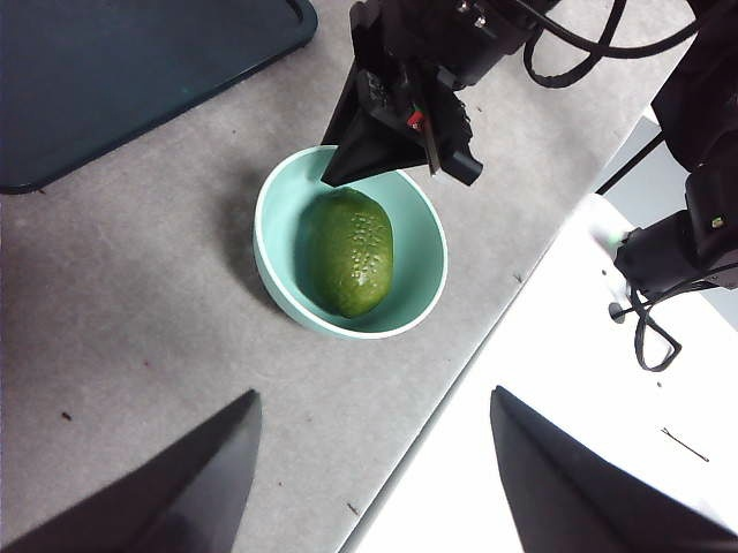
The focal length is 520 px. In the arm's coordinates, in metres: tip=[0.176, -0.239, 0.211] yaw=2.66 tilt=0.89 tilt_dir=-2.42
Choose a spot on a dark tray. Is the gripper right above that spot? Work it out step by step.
Dark tray: pixel (96, 72)
Spot straight below the gripper: (236, 479)
Error right in the picture ~ -0.115 m
Error up in the picture ~ 0.228 m
Picture right, in the arm's axes = (cos(yaw), sin(yaw)) = (cos(2.66), sin(2.66)) = (-0.886, 0.463)
Picture up, in the arm's axes = (-sin(yaw), cos(yaw)) = (-0.463, -0.886)
Move = error right * picture right + error up * picture up = -0.115 * (-0.886, 0.463) + 0.228 * (-0.463, -0.886) = (-0.004, -0.255) m
Target = tip + move = (0.176, -0.239) + (-0.004, -0.255) = (0.172, -0.494) m
Length of the move = sqrt((-0.004)**2 + (-0.255)**2) = 0.255 m
Lined up (within 0.02 m)? 0.255 >= 0.02, so no
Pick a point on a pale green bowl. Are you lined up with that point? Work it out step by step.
Pale green bowl: pixel (293, 184)
Spot straight below the gripper: (236, 479)
Error right in the picture ~ 0.009 m
Error up in the picture ~ 0.169 m
Picture right, in the arm's axes = (cos(yaw), sin(yaw)) = (cos(2.66), sin(2.66)) = (-0.886, 0.463)
Picture up, in the arm's axes = (-sin(yaw), cos(yaw)) = (-0.463, -0.886)
Move = error right * picture right + error up * picture up = 0.009 * (-0.886, 0.463) + 0.169 * (-0.463, -0.886) = (-0.086, -0.146) m
Target = tip + move = (0.176, -0.239) + (-0.086, -0.146) = (0.090, -0.385) m
Length of the move = sqrt((-0.086)**2 + (-0.146)**2) = 0.169 m
Lined up (within 0.02 m)? 0.169 >= 0.02, so no
